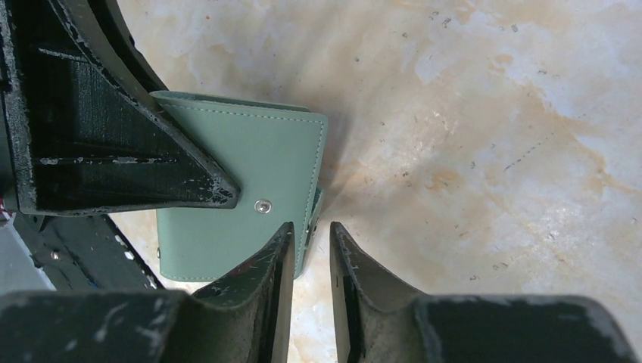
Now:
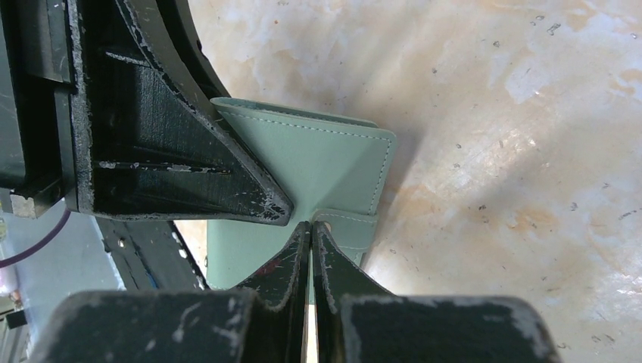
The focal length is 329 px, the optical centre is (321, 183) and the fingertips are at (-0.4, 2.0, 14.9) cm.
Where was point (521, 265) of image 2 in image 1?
[439, 218]
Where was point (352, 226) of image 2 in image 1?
[296, 203]
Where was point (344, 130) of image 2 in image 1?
[281, 115]
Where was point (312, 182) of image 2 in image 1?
[255, 165]
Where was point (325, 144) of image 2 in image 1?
[264, 129]
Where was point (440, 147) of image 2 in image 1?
[367, 125]
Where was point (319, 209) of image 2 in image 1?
[264, 190]
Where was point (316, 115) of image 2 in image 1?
[254, 103]
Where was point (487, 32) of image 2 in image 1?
[397, 26]
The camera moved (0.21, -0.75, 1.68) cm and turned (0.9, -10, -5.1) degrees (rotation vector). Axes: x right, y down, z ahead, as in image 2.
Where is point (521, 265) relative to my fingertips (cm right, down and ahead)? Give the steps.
Same point in image 1: (439, 218)
Lens distortion: small
With the camera's turn undone = (439, 218) rotated by (-0.9, 10, 5.1) degrees = (505, 240)
Parallax in y = 240 - 265 = -25 px
Pixels from centre = 240 - 183 = 57 px
Depth = (focal length * move down - pixels from centre * move ahead) / parallax = (329 * (-0.75) - 57 * 1.68) / (-25) = (-246.75 - 95.76) / (-25) = -342.51 / (-25) = 13.7 cm
Right of the camera = (x - centre x) * depth / focal length = (521 - 321) * 13.7 / 329 = 8.3 cm
Down from the camera = (y - centre y) * depth / focal length = (265 - 183) * 13.7 / 329 = 3.4 cm
From the fingertips = (right, down, depth) - fingertips = (8.3, 3.4, 13.7) - (-0.4, 2.0, 14.9) = (8.7, 1.4, -1.2) cm
Would closing now pinch that exact spot? no
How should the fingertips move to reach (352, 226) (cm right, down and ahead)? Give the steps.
Same point in image 1: (296, 203)
Lens distortion: small
With the camera's turn undone = (296, 203) rotated by (-0.9, 10, 5.1) degrees = (352, 208)
Parallax in y = 208 - 226 = -18 px
Pixels from centre = 208 - 183 = 25 px
Depth = (focal length * move down - pixels from centre * move ahead) / parallax = (329 * (-0.75) - 25 * 1.68) / (-18) = (-246.75 - 42) / (-18) = -288.75 / (-18) = 16.0 cm
Right of the camera = (x - centre x) * depth / focal length = (352 - 321) * 16.0 / 329 = 1.5 cm
Down from the camera = (y - centre y) * depth / focal length = (226 - 183) * 16.0 / 329 = 2.1 cm
From the fingertips = (right, down, depth) - fingertips = (1.5, 2.1, 16.0) - (-0.4, 2.0, 14.9) = (1.9, 0.1, 1.1) cm
Would closing now pinch that exact spot? maybe
